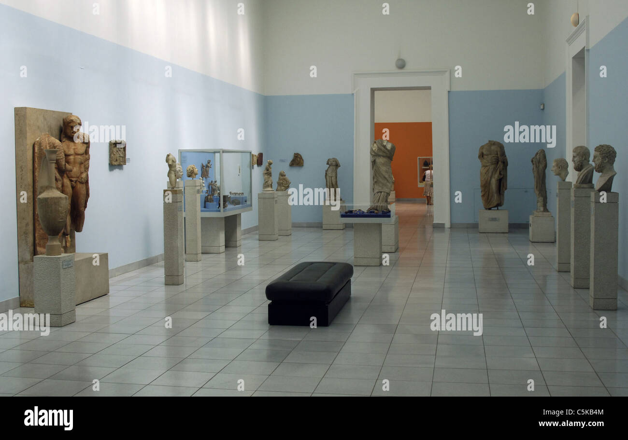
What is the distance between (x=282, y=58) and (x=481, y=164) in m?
6.94

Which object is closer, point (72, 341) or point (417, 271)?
point (72, 341)

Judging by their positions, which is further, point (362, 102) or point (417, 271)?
point (362, 102)

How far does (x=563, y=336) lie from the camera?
6.43 metres

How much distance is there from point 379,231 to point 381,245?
1302 mm

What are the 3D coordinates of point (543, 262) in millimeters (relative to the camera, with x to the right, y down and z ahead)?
(4237, 780, 11484)

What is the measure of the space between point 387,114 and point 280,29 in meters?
11.2

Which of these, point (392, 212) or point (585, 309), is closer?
point (585, 309)

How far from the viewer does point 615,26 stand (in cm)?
933

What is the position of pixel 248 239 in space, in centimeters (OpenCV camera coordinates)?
(-169, 49, 1611)

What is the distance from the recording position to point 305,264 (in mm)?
8375

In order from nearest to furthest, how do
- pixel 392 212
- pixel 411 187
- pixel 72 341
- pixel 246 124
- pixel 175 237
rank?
pixel 72 341, pixel 175 237, pixel 392 212, pixel 246 124, pixel 411 187

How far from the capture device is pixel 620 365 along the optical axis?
5426 mm

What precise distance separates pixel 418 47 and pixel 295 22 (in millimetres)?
3897

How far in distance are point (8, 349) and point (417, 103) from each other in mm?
25448

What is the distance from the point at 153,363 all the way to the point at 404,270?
19.4 feet

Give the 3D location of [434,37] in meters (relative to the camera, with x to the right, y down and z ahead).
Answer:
(3.57, -5.43, 18.50)

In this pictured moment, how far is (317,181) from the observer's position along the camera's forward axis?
19.6m

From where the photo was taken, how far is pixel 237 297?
866cm

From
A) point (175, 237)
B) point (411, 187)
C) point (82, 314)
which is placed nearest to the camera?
point (82, 314)

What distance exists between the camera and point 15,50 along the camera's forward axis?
8.09m

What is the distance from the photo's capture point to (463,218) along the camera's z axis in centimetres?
1867
